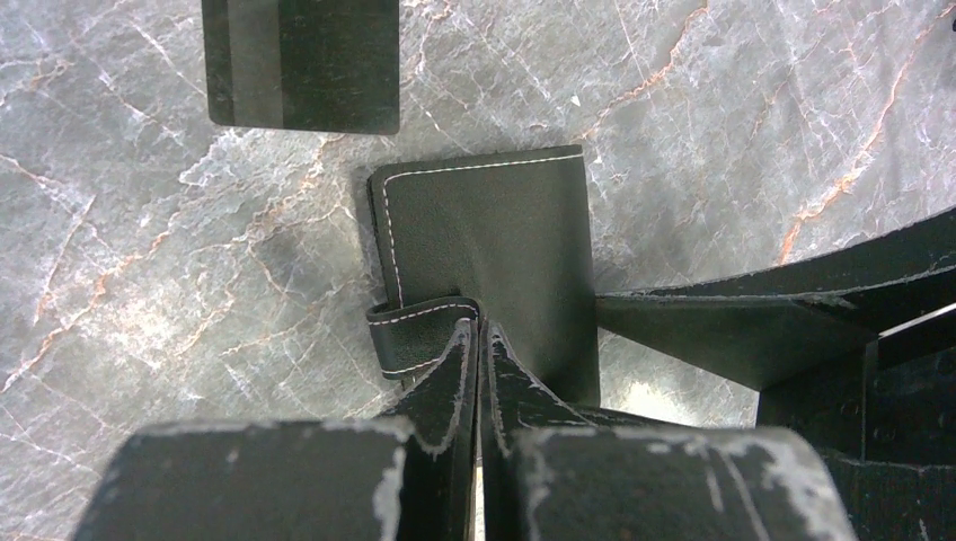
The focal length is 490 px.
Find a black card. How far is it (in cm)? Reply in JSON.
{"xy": [300, 53], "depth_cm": 14.1}
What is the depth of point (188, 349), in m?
0.140
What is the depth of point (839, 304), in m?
0.138
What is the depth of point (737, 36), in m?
0.209
